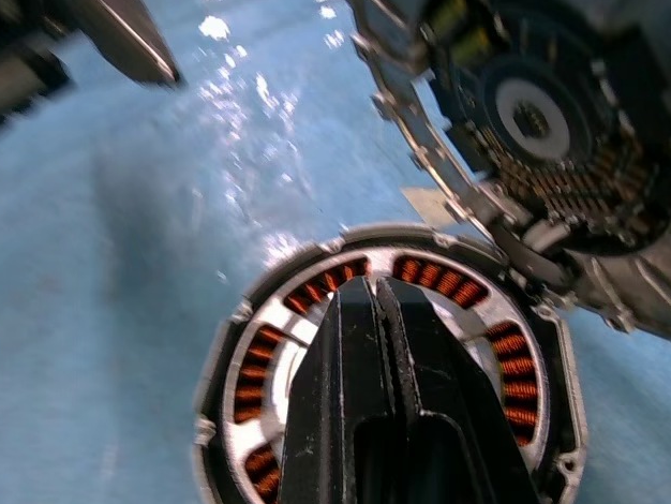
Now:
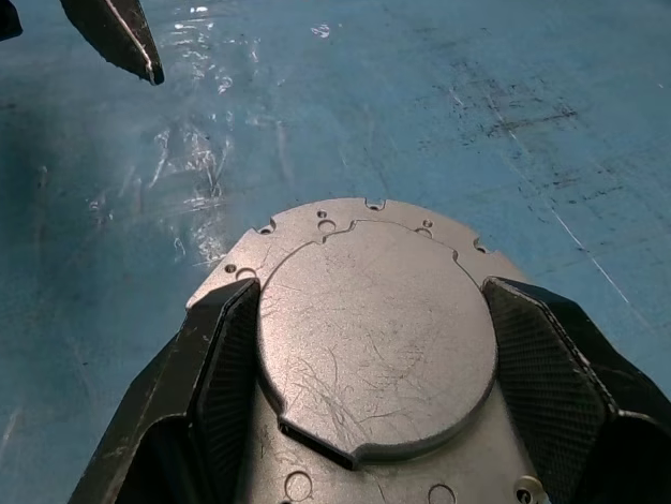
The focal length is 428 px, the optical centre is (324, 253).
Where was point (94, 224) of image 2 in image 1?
[152, 275]
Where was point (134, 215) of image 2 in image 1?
[182, 258]
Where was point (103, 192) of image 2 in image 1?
[155, 246]
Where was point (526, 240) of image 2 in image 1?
hidden
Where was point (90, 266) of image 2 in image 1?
[153, 311]
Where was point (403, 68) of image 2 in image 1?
hidden
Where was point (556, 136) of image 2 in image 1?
hidden
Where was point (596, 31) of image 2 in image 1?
out of view
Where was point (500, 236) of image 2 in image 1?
hidden
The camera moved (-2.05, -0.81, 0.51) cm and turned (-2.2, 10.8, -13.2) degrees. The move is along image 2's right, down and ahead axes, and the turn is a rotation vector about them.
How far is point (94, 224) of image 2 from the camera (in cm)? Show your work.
In image 1: (152, 275)
Lens distortion: small
Without the rotation = (152, 275) rotated by (2.2, -10.8, 13.2) degrees = (51, 206)
Shift in x = 51 - 94 = -43 px
Pixels from centre = 51 - 324 = -273 px
Depth = (focal length * move right - pixels from centre * move ahead) / shift = (428 * (-2.05) - (-273) * 0.51) / (-43) = (-877.4 - (-139.23)) / (-43) = -738.17 / (-43) = 17.2 cm
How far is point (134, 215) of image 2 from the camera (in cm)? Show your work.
In image 1: (182, 258)
Lens distortion: small
Without the rotation = (182, 258) rotated by (2.2, -10.8, 13.2) degrees = (91, 196)
Shift in x = 91 - 134 = -43 px
Pixels from centre = 91 - 324 = -233 px
Depth = (focal length * move right - pixels from centre * move ahead) / shift = (428 * (-2.05) - (-233) * 0.51) / (-43) = (-877.4 - (-118.83)) / (-43) = -758.57 / (-43) = 17.6 cm
